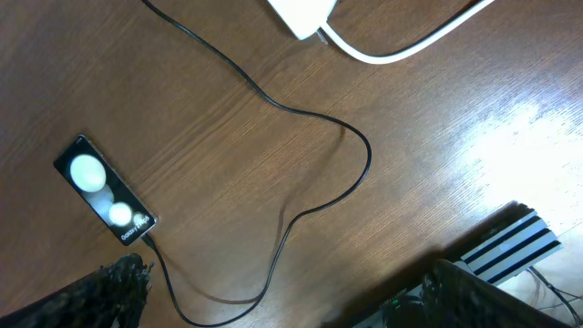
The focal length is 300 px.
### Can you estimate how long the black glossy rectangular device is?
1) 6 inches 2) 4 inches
1

